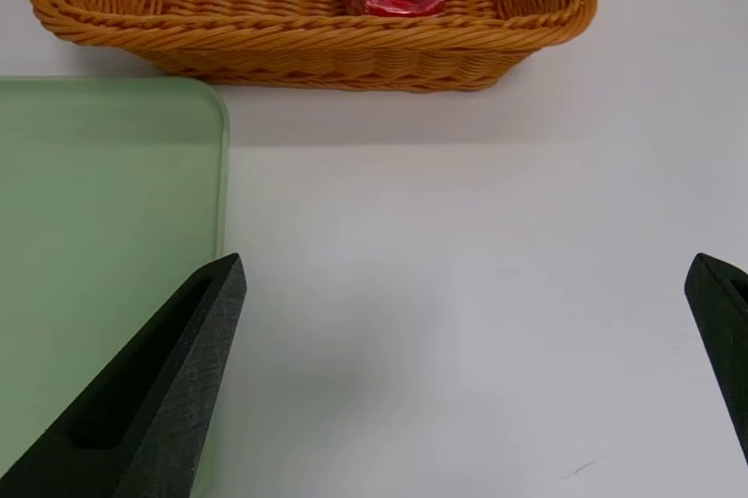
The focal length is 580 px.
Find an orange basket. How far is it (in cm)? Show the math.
Pixel: (311, 45)
Opposite edges: (52, 33), (582, 33)
Span in the image = 582 − 52 = 530 px
Actual span ≈ 27.3 cm
Depth = focal length × actual span / span in the image = 580 × 27.3 / 530 = 29.9 cm
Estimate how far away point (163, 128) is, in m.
0.366
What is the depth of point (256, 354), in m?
0.325
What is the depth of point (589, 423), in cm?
32.3
